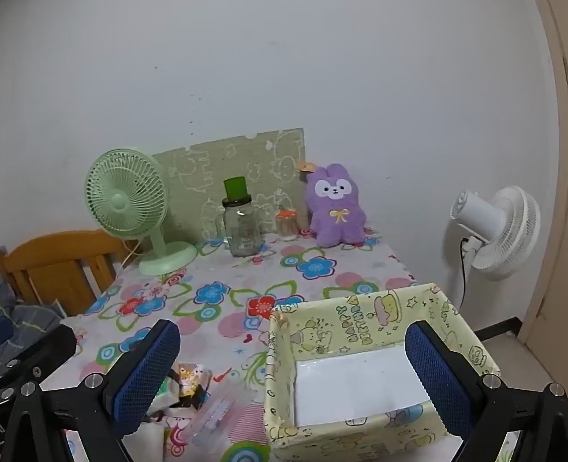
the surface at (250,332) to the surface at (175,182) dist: 516 millimetres
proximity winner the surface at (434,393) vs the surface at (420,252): the surface at (434,393)
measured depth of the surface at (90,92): 610 millimetres
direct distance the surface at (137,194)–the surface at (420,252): 826 millimetres
